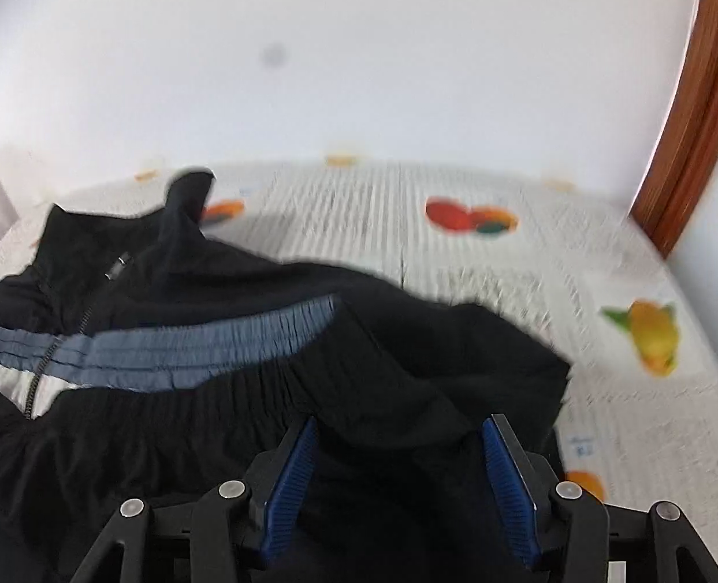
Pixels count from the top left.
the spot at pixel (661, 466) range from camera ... 5.6 inches.
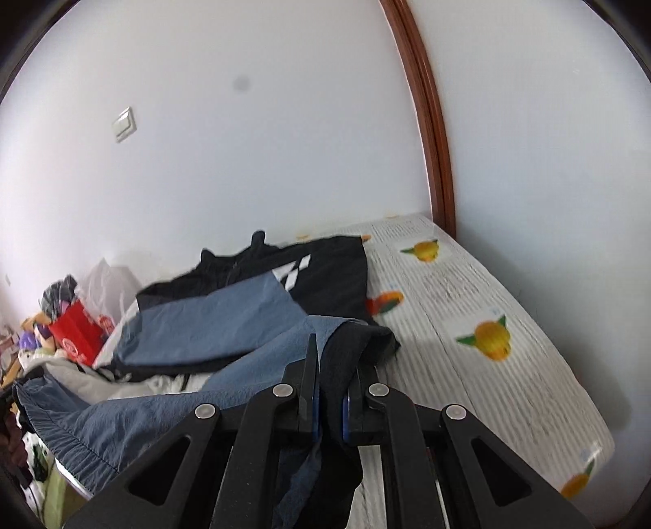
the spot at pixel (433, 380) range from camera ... 9.6 inches.
